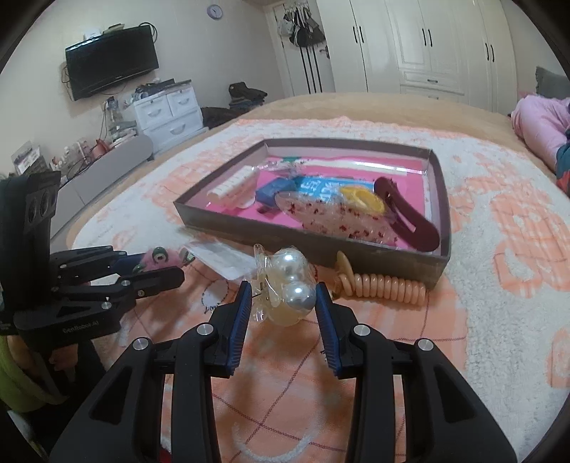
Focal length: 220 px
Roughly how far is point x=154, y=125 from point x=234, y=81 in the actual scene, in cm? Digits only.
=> 141.5
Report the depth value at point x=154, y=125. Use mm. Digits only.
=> 1190
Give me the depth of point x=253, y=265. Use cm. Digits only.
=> 15.8
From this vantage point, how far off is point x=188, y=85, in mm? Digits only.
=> 1303
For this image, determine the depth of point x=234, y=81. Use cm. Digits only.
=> 208.7
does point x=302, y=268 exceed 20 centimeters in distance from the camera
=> No
